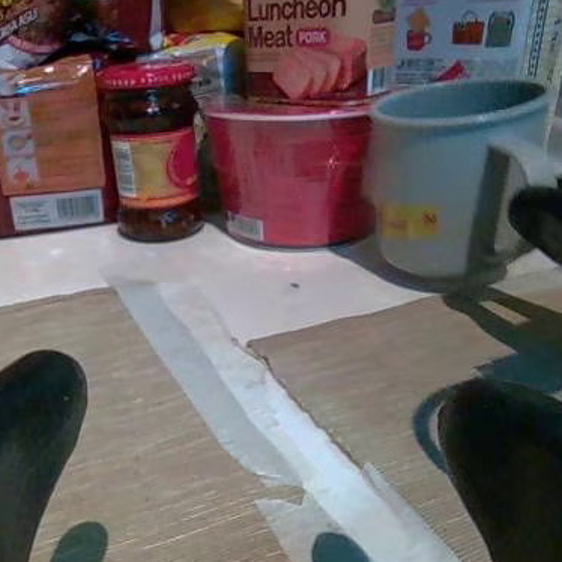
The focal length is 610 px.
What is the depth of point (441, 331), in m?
0.279
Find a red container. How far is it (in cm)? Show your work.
Pixel: (290, 163)
Edges: (286, 105), (292, 246)
Size in the image = √((292 - 286)² + (246 - 105)²) = 141 px
Actual size ≈ 8.2 cm
Depth = focal length · actual size / size in the image = 610 · 8.2 / 141 = 35.5 cm
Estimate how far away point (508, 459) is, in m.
0.083
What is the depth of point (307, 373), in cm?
25.6
